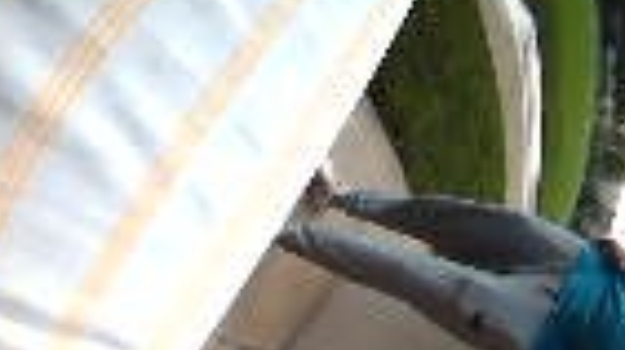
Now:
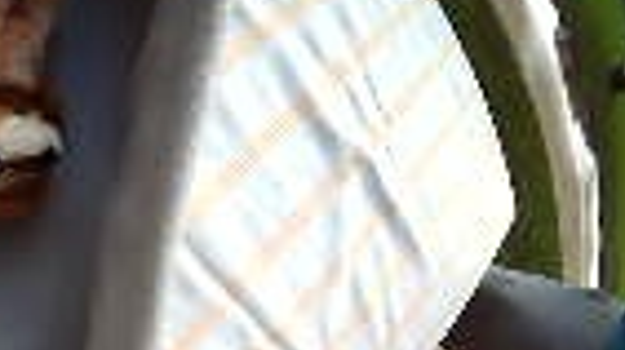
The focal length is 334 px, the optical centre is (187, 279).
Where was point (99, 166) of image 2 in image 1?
out of view
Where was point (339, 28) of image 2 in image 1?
out of view
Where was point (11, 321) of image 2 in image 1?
out of view
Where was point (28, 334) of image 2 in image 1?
out of view
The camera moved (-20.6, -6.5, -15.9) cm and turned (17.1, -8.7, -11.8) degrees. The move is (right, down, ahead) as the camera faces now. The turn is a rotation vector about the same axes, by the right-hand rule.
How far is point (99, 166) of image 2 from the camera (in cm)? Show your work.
Match in image 1: out of view, so can't triangulate
Estimated depth ≈ 19.4 cm
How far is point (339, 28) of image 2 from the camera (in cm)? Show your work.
Match in image 1: out of view, so can't triangulate
Estimated depth ≈ 22.4 cm
